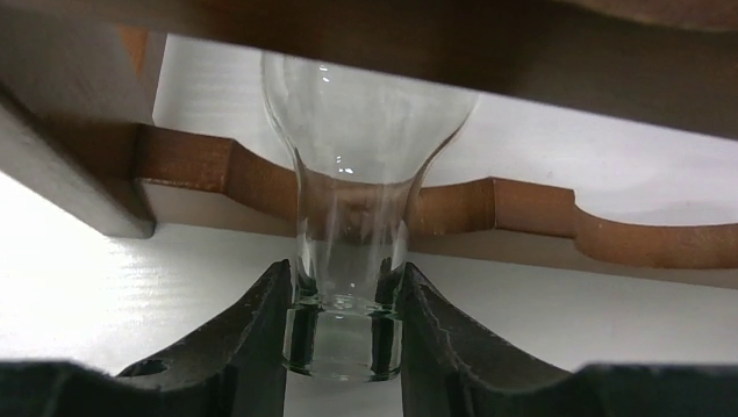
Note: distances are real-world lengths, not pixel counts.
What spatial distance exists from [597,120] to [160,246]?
16.9cm

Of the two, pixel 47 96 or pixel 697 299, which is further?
pixel 697 299

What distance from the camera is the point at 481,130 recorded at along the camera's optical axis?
0.617ft

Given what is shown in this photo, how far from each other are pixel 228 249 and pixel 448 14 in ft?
0.415

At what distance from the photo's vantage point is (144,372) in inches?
2.75

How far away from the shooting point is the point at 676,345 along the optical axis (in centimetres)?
19.1

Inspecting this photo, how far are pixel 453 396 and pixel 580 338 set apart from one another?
13.3 centimetres

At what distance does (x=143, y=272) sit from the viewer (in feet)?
0.490

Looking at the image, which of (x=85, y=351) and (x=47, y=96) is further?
(x=85, y=351)

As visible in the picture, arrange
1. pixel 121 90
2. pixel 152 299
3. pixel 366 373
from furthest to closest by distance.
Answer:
pixel 152 299
pixel 366 373
pixel 121 90

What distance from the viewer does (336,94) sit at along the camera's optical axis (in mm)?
123

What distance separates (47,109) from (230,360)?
0.045 m

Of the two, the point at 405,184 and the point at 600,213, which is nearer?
the point at 405,184

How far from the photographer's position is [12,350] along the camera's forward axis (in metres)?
0.136

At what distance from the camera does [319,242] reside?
0.127m

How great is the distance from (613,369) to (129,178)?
0.108 metres

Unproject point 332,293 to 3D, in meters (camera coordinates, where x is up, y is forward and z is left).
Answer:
(-0.022, 0.127, 0.009)

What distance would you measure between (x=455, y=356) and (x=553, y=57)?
0.048 meters

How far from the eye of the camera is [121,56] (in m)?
0.097

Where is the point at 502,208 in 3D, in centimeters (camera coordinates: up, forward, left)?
(0.0, 13.7, -3.6)

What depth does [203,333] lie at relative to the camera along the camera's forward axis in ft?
0.296

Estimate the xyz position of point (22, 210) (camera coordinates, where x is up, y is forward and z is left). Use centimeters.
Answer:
(-0.1, 14.4, 10.3)

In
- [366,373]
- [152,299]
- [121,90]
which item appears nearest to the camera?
[121,90]
